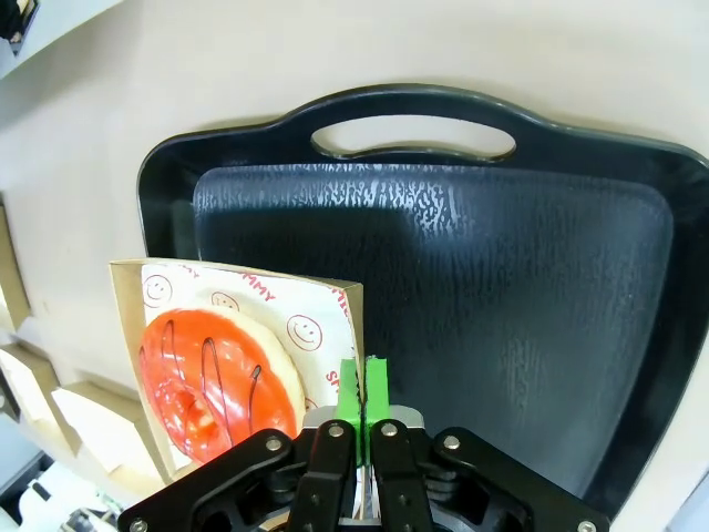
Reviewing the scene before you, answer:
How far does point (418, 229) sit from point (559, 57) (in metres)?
0.101

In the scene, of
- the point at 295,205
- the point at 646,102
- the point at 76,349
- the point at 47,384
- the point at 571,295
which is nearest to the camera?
the point at 646,102

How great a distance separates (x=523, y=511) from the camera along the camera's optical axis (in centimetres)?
7.2

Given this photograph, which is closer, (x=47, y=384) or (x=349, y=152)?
(x=349, y=152)

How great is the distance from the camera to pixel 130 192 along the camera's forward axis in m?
0.223

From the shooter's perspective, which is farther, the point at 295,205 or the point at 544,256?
the point at 295,205

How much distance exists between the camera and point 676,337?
14.6 cm

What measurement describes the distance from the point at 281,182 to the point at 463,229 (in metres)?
0.090

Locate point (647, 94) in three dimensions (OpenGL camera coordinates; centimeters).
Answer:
(12.3, 7.7, -12.8)

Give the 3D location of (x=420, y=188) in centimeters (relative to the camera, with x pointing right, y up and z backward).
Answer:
(2.7, 3.8, -17.3)

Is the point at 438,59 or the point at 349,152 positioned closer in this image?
the point at 438,59

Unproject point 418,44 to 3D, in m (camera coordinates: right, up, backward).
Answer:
(0.025, 0.098, -0.151)

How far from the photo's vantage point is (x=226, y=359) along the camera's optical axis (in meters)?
0.143

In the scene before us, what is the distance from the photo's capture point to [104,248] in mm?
248

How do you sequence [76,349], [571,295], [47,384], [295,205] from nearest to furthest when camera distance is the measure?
[571,295] → [295,205] → [76,349] → [47,384]

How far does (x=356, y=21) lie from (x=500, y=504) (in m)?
0.184

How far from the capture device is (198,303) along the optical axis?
164 millimetres

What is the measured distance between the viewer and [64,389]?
1.014 feet

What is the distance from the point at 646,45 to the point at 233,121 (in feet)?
0.660

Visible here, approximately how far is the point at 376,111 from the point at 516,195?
70mm

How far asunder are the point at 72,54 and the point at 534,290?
0.325m

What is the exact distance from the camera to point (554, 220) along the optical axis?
0.524 feet

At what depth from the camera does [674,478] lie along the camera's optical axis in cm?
18.9
